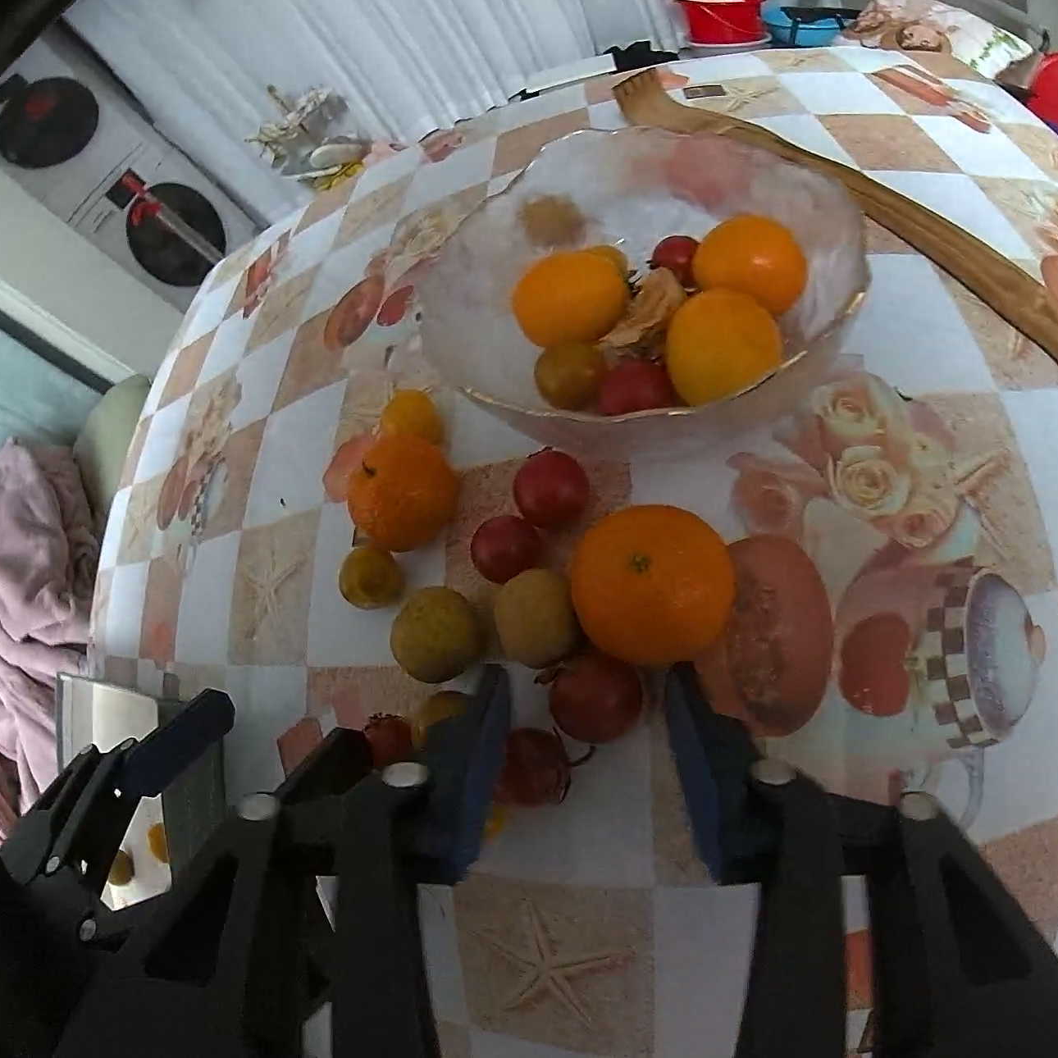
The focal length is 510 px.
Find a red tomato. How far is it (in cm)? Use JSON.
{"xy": [549, 490], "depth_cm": 13.7}
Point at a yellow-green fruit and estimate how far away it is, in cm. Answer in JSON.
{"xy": [435, 641], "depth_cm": 13.1}
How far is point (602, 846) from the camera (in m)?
0.120
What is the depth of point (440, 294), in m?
0.137
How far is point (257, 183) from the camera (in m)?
1.461
